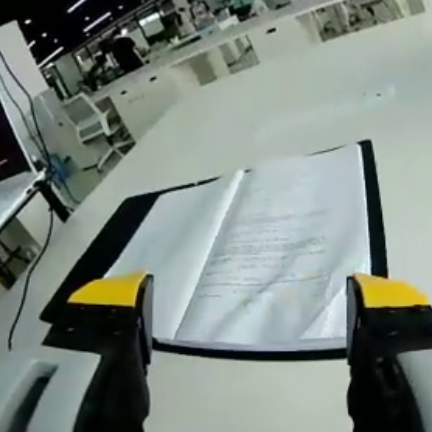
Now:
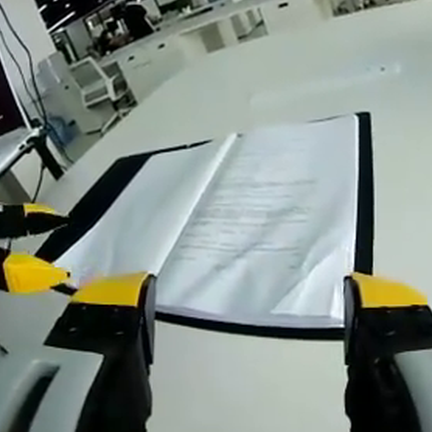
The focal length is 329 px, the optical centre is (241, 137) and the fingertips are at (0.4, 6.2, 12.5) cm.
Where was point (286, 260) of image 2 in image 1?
[309, 289]
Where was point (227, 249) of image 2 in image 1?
[251, 284]
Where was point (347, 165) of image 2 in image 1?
[355, 193]
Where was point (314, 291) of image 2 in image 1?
[338, 316]
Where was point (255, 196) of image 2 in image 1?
[271, 231]
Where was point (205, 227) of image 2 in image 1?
[226, 264]
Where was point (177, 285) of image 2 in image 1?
[207, 321]
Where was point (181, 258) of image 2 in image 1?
[206, 296]
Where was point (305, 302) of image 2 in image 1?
[331, 326]
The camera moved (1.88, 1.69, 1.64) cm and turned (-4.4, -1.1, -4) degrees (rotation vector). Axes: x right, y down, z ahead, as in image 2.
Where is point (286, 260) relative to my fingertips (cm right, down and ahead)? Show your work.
In image 1: (309, 289)
Lens distortion: too large to triangulate
Depth: about 25.7 cm
Right of the camera: about 3.7 cm
Down from the camera: about 10.2 cm
From the fingertips = (right, down, depth) - fingertips = (3.7, 10.2, 25.7) - (0.4, 6.2, 12.5) = (3.3, 4.0, 13.2) cm
Between the fingers? no
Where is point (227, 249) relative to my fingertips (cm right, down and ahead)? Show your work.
In image 1: (251, 284)
Lens distortion: large, but it has little effect on this depth
Without the rotation = (251, 284) rotated by (4.4, 1.1, 4) degrees = (248, 255)
Parallax in x = 248 - 227 = 21 px
Pixels from centre = 248 - 241 = 7 px
Depth = (focal length * move right - pixels from centre * move ahead) / parallax = (329 * 1.88 - 7 * 1.64) / 21 = (618.52 - 11.48) / 21 = 607.04 / 21 = 28.9 cm
Right of the camera: about -1.3 cm
Down from the camera: about 10.3 cm
From the fingertips = (right, down, depth) - fingertips = (-1.3, 10.3, 28.9) - (0.4, 6.2, 12.5) = (-1.7, 4.1, 16.4) cm
Between the fingers? no
